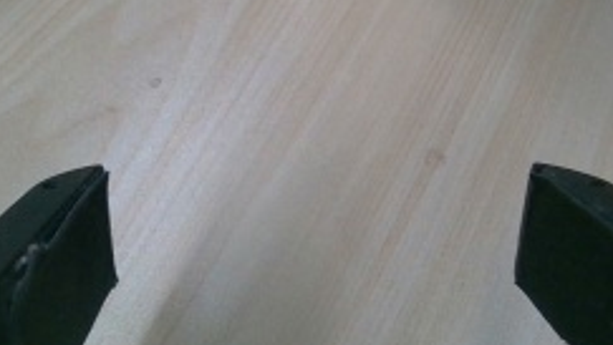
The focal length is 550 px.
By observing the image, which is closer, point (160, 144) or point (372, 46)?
point (160, 144)

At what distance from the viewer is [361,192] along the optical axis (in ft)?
0.51

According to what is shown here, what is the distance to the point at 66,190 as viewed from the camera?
0.08 m

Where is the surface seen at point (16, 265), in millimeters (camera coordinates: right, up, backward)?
(-35, -11, -64)

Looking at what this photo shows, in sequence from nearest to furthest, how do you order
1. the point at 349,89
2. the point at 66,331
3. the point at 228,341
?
the point at 66,331
the point at 228,341
the point at 349,89

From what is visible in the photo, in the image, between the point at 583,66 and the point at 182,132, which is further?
the point at 583,66

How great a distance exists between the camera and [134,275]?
0.14 meters

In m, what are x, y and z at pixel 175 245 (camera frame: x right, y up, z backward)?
(-0.034, -0.019, -0.141)

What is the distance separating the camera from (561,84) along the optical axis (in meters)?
0.18

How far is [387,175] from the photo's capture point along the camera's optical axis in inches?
6.24

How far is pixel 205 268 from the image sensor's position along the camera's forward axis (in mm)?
140

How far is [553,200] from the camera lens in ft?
0.29

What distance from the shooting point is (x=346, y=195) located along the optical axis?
0.15m

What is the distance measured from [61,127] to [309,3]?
8.7 centimetres

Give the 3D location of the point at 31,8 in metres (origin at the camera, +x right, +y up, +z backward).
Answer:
(-0.085, 0.051, -0.161)

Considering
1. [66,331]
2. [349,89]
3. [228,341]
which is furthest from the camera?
[349,89]

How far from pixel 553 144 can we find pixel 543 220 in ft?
0.29

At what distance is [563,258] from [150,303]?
3.67 inches

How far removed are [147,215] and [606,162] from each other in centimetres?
13.7

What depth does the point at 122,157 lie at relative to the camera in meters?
0.15

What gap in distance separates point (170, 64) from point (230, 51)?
0.02 meters

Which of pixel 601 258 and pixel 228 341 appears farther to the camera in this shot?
pixel 228 341

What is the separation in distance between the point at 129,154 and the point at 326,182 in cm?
5.5
